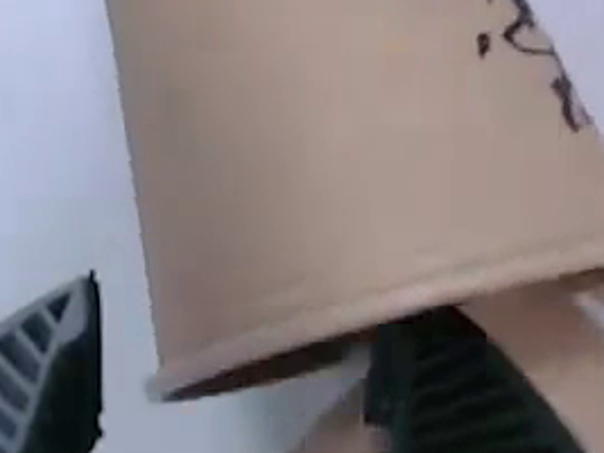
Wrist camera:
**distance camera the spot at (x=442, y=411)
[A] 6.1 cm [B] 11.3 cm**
B

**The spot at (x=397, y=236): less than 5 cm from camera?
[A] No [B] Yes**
A

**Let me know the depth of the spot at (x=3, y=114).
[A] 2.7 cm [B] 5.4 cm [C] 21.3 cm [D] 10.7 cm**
C

